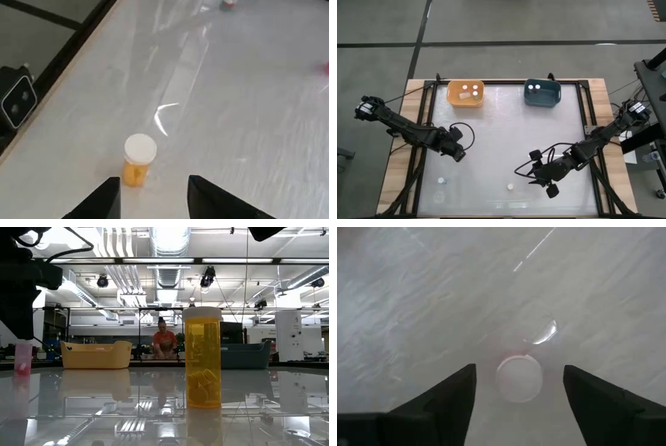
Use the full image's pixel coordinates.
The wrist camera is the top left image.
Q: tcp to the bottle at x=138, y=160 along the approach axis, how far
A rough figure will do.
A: ~10 centimetres.
